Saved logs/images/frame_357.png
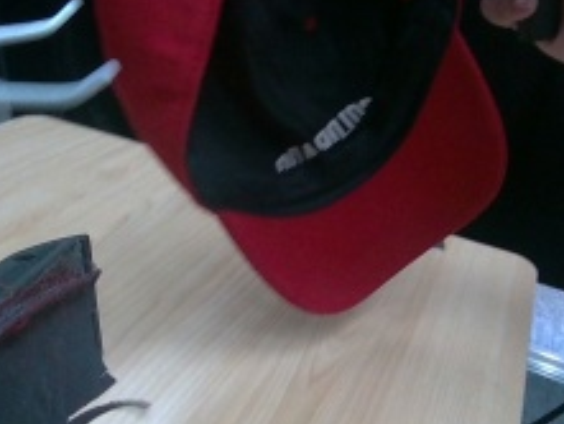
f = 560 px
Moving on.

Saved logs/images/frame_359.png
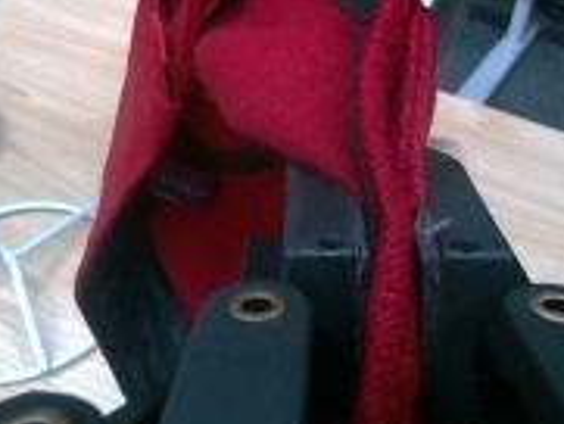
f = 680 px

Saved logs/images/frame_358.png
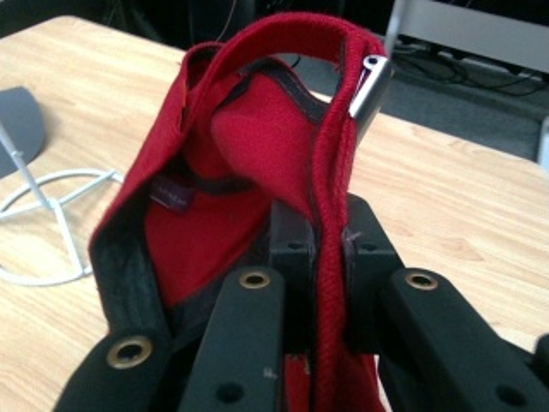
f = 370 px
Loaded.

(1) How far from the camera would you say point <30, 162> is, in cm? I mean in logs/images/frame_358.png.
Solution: 40.4
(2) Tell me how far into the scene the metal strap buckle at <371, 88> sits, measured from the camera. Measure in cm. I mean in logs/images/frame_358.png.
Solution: 10.2
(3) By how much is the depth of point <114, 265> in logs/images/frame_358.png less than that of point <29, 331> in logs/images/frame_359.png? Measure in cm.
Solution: 23.7
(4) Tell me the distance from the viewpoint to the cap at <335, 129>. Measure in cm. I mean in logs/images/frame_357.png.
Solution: 31.4
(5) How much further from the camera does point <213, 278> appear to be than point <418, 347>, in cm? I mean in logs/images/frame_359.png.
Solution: 7.0
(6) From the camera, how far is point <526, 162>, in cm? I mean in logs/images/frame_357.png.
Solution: 120.1
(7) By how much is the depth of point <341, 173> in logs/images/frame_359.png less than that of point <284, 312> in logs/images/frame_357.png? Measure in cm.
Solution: 30.9
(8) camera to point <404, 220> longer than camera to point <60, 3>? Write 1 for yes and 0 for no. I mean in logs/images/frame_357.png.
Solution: 0
